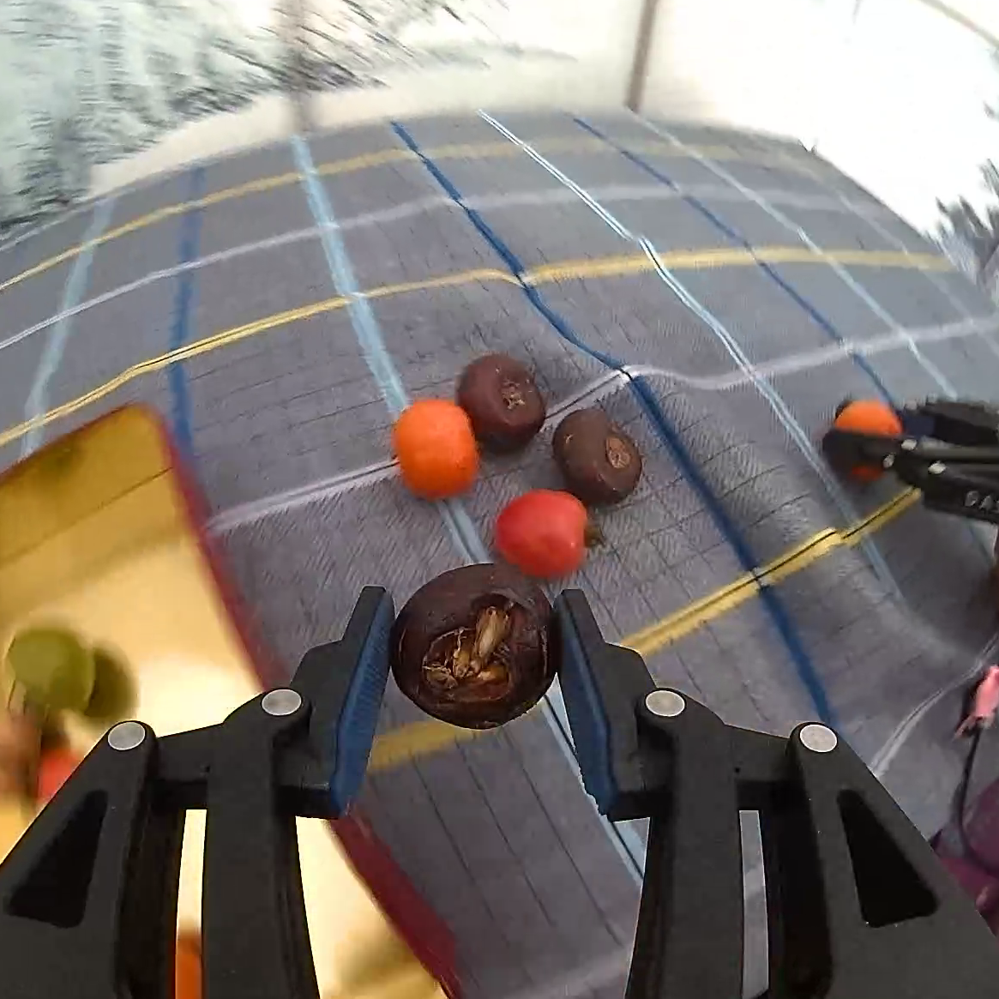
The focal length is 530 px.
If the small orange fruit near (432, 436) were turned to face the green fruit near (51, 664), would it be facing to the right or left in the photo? left
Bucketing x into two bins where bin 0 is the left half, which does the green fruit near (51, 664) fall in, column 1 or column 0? column 0
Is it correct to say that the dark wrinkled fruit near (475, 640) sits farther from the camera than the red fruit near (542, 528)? no
